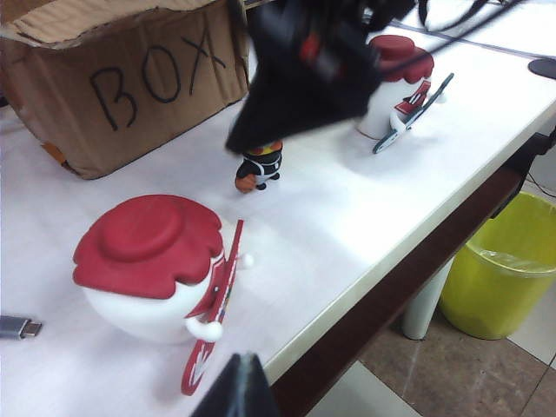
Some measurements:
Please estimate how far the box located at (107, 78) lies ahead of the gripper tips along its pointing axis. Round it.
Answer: 0.23 meters.
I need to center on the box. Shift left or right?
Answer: Left.
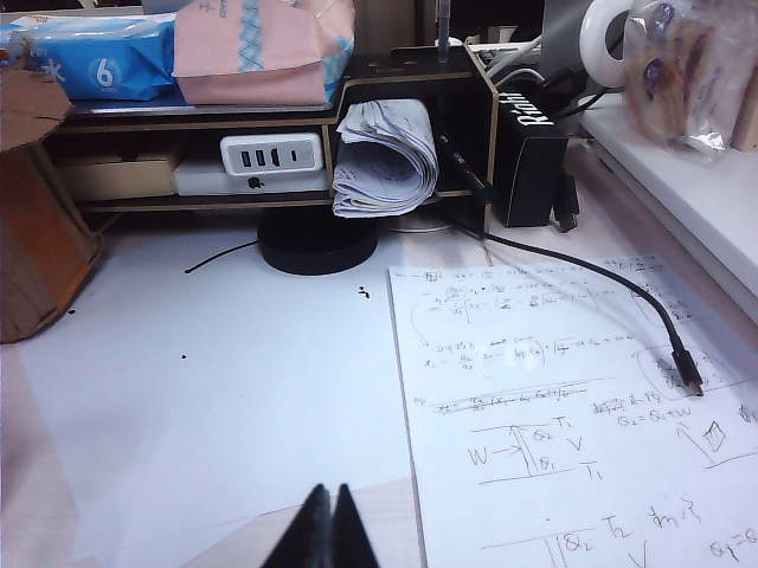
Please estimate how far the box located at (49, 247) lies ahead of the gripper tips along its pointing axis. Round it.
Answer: 0.26 meters.
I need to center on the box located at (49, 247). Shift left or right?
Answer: Left.
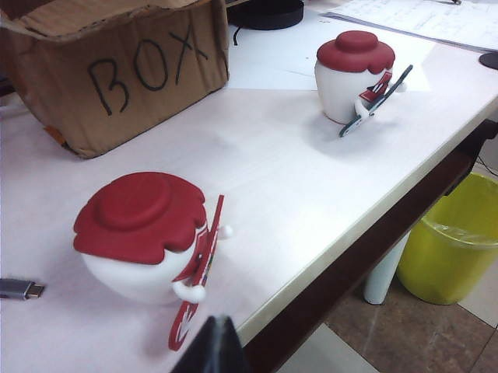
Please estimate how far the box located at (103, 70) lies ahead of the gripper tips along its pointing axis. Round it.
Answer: 0.23 meters.
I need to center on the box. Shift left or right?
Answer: Left.
